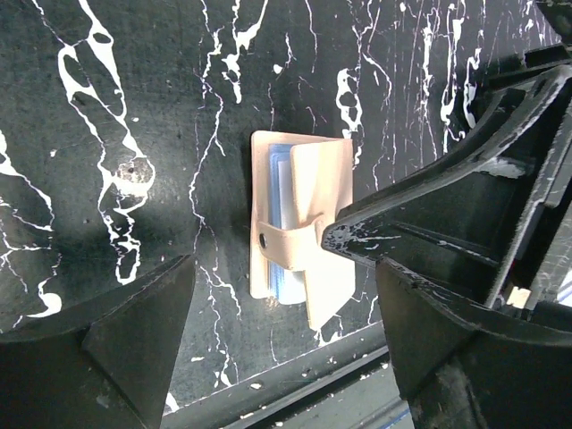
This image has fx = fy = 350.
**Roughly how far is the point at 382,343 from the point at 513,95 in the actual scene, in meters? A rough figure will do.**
0.24

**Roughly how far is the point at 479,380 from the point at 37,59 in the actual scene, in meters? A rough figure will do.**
0.19

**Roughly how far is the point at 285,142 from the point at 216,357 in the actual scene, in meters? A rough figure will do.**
0.14

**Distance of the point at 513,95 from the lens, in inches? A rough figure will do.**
7

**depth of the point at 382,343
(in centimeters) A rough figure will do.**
33

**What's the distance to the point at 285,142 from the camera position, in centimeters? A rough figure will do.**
22

